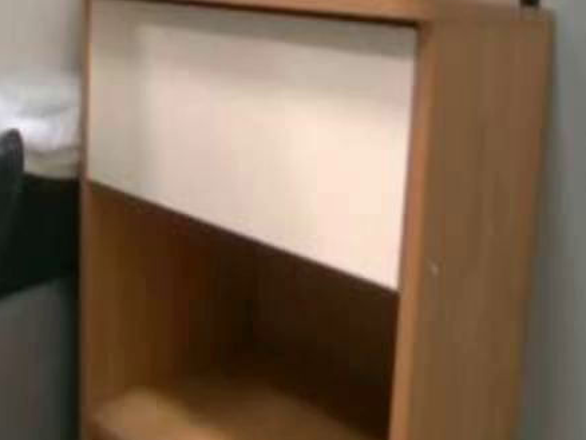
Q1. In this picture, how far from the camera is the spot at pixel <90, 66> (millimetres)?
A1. Looks like 705 millimetres.

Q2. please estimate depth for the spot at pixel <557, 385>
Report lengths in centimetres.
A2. It's 78.0 centimetres away.

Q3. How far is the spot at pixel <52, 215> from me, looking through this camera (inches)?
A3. 29.8 inches or so.

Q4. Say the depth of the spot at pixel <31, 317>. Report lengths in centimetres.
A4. Close to 75.9 centimetres.

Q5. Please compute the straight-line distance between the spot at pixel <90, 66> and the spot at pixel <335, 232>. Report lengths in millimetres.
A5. Estimated: 331 millimetres.

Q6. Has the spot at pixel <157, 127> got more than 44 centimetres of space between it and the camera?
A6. yes

